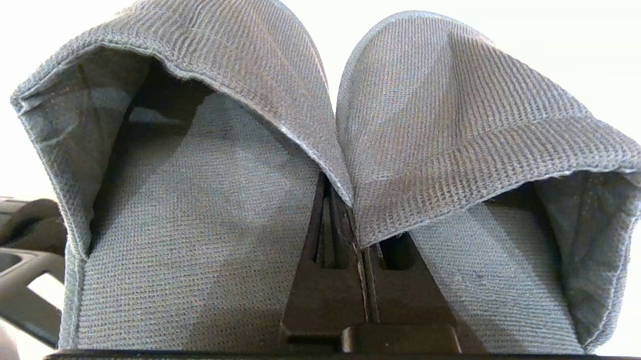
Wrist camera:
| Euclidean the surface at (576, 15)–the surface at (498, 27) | 12 cm |
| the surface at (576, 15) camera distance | 46 cm |
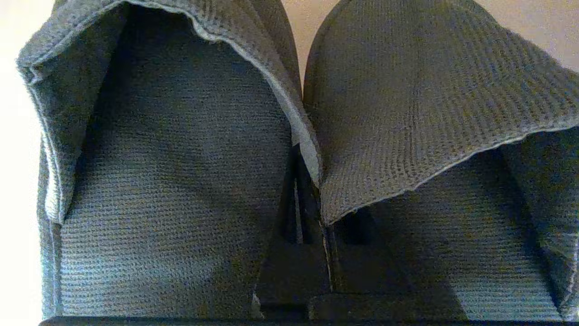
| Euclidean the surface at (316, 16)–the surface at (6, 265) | 39 cm |
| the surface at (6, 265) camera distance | 28 cm |
